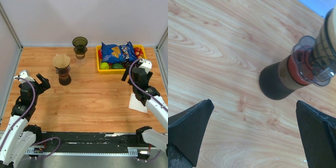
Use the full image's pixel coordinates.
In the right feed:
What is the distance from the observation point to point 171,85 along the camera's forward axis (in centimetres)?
29.2

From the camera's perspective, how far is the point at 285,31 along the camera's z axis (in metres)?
0.456

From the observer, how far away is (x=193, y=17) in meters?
0.349

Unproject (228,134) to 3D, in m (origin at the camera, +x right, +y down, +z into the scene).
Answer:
(-0.048, 0.104, 0.309)

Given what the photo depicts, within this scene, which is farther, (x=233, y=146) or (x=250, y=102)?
(x=250, y=102)

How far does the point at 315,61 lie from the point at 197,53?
0.240 metres

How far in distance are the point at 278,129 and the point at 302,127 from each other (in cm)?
24.1

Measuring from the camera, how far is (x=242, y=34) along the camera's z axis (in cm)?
39.2

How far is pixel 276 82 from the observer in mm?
321

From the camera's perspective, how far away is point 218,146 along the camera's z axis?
29.6cm

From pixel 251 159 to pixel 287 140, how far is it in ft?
0.333

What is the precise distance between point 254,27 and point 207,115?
1.091 feet

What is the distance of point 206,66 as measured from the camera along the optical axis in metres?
0.330

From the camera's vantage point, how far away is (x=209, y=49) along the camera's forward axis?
0.344 meters

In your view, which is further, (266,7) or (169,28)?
(266,7)

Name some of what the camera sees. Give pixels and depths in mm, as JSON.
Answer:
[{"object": "dripper", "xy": [323, 59], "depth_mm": 210}]

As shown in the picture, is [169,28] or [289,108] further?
[289,108]

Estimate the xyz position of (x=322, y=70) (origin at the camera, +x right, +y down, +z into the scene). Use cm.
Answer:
(10.1, -1.9, 21.5)
